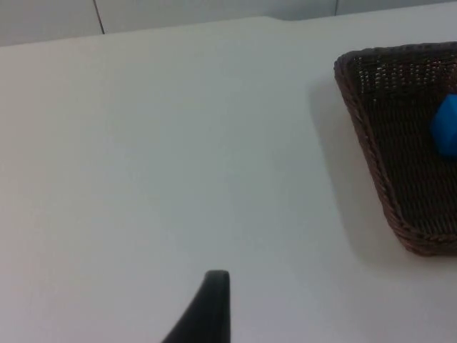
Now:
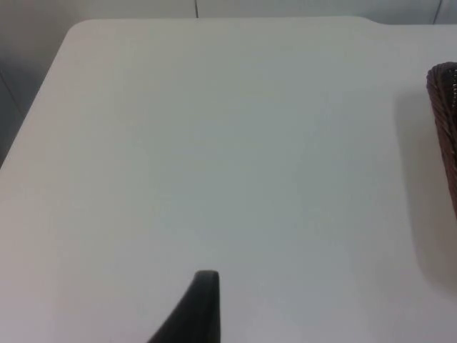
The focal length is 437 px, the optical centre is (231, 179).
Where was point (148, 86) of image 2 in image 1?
[58, 109]
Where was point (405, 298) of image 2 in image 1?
[344, 283]
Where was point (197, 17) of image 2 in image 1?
[103, 33]
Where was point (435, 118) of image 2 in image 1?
[346, 106]
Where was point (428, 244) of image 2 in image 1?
[357, 228]
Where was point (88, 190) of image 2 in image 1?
[6, 229]
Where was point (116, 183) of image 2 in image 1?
[36, 217]
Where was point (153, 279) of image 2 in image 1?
[90, 313]
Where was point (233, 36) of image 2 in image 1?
[142, 47]
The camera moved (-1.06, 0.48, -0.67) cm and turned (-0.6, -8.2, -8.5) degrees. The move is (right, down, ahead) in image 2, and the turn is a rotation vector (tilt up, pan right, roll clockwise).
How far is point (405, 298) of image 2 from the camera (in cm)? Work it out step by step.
Match in image 1: (344, 283)
Lens distortion: small
Corrected for the turn = (344, 283) rotated by (0.6, 8.2, 8.5) degrees = (396, 304)
Shift in x = 396 - 405 = -9 px, too small to triangulate
Depth by eye ~ 41.2 cm
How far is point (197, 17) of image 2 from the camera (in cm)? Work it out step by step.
Match in image 1: (103, 33)
Lens distortion: small
Corrected for the turn = (103, 33) rotated by (0.6, 8.2, 8.5) degrees = (191, 20)
Shift in x = 191 - 197 = -6 px, too small to triangulate
Depth by eye ~ 73.9 cm
